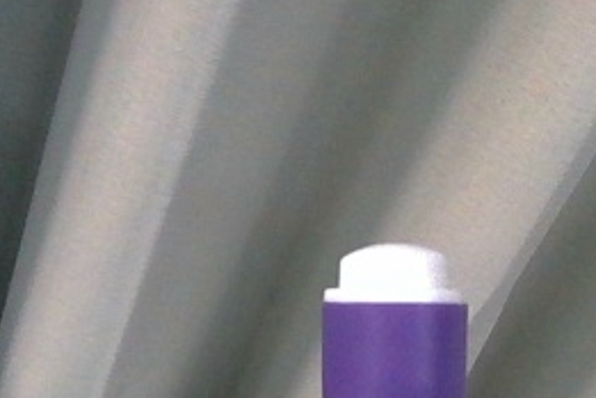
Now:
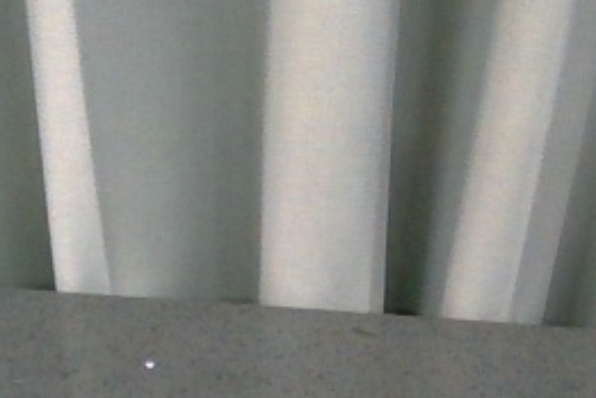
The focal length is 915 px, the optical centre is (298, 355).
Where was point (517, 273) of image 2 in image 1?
[111, 373]
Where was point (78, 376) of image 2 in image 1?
out of view
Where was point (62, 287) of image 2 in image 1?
out of view
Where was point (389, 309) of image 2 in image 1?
out of view
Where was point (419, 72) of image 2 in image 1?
[4, 7]
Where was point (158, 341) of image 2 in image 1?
out of view
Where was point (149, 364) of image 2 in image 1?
out of view
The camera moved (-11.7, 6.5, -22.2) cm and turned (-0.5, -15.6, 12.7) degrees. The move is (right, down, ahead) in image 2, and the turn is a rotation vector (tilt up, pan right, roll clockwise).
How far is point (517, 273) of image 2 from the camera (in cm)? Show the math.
In image 1: (111, 373)
Lens distortion: small
Corrected for the turn = (111, 373) rotated by (0.5, 15.6, -12.7) degrees = (368, 377)
Shift in x = 368 - 517 = -149 px
Pixels from centre = 368 - 298 = 70 px
Depth = (focal length * move right - pixels from centre * move ahead) / shift = (915 * (-11.7) - 70 * (-22.2)) / (-149) = (-10705.5 - (-1554)) / (-149) = -9151.5 / (-149) = 61.4 cm
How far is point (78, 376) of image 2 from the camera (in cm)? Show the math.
In image 1: out of view, so can't triangulate
Depth: about 55.9 cm
